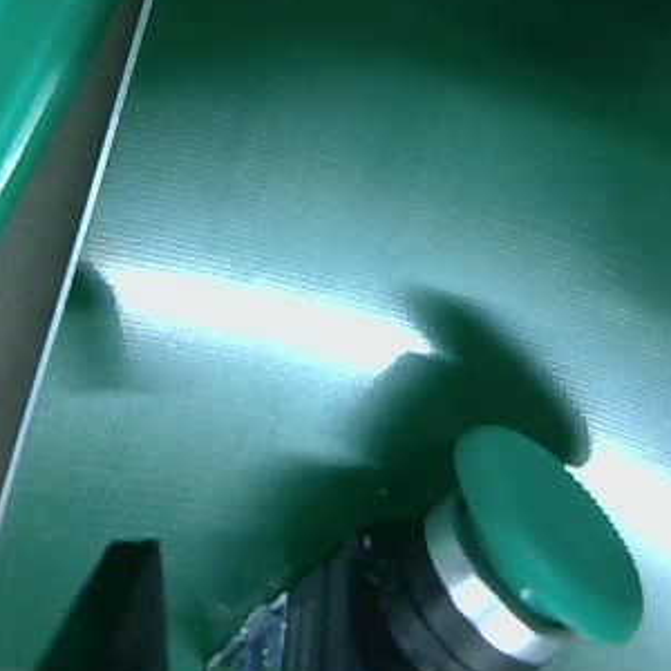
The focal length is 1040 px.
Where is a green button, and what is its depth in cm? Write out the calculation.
Position in the image: (542, 535)
Edge pixels: (458, 441), (627, 635)
Span in pixels = √((627 − 458)² + (635 − 441)²) = 257 px
Actual span ≈ 3.7 cm
Depth = focal length × actual span ÷ span in pixels = 1040 × 3.7 ÷ 257 = 15.0 cm
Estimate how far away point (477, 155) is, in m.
0.16
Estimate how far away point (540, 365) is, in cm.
17.4
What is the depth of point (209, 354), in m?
0.17
